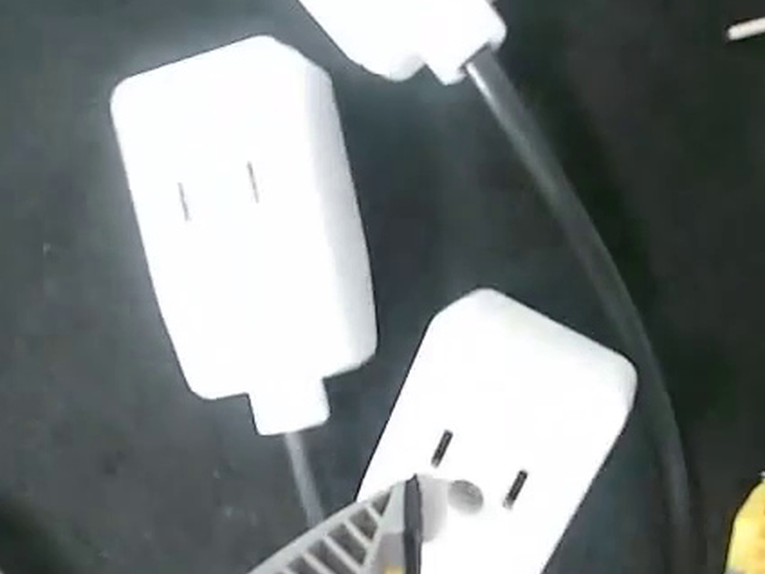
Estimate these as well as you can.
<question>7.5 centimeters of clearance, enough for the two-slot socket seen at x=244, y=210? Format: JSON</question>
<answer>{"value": true}</answer>
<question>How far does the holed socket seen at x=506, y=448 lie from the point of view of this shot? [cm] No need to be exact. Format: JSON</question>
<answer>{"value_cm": 13}</answer>
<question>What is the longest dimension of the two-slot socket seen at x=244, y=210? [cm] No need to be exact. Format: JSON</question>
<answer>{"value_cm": 6}</answer>
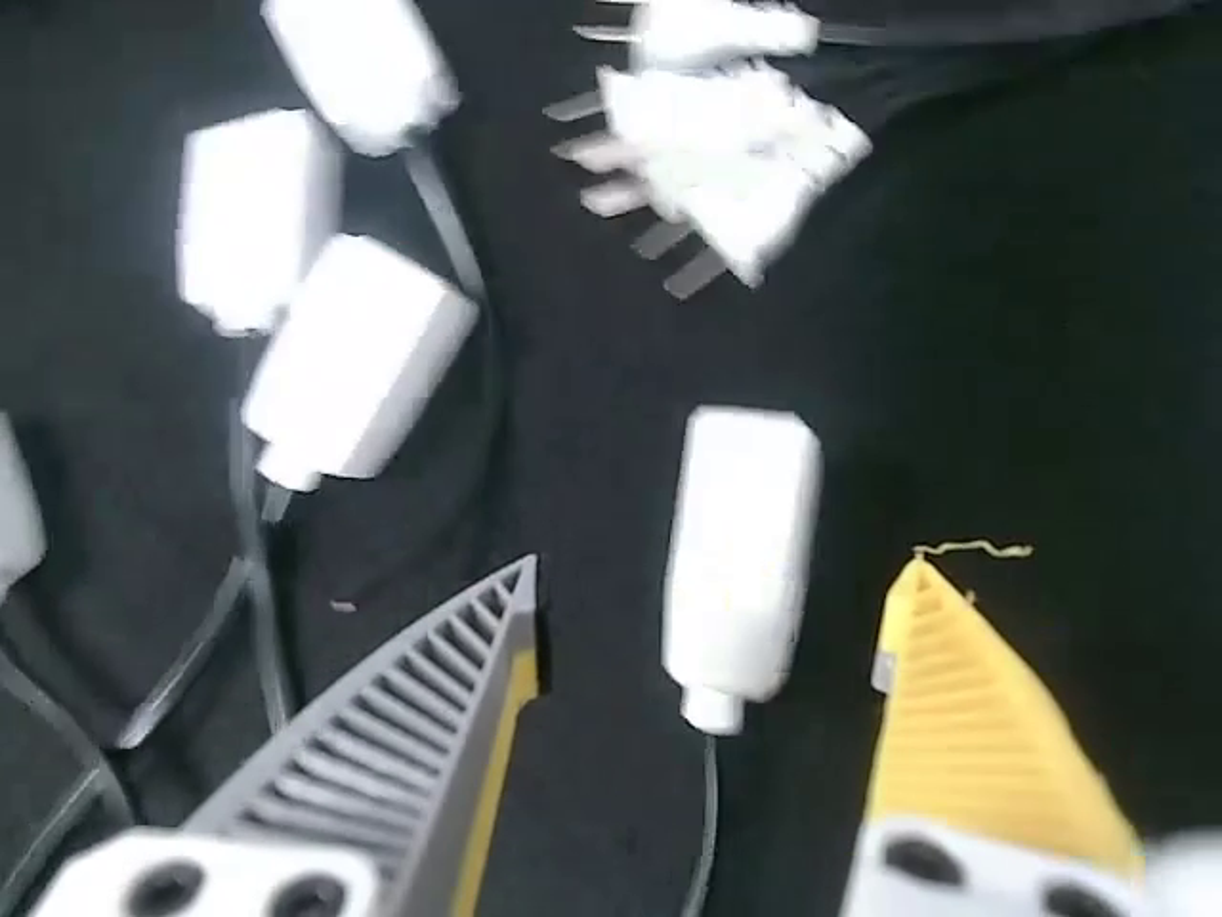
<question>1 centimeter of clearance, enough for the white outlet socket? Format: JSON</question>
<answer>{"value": false}</answer>
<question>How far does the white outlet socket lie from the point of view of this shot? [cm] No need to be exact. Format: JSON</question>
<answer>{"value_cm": 17}</answer>
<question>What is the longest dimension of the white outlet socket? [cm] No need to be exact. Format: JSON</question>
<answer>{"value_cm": 6}</answer>
